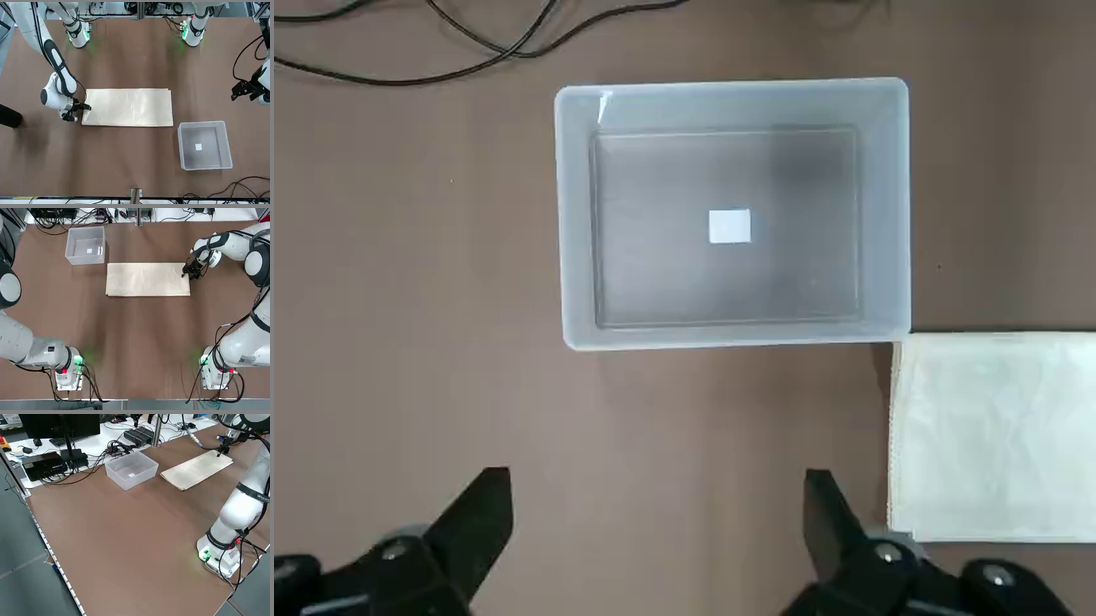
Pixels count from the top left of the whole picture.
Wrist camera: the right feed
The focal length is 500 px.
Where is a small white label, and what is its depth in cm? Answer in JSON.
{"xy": [728, 227], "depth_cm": 55.9}
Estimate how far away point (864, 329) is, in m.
0.50
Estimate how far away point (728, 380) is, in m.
0.56
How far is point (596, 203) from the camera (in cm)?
55.7
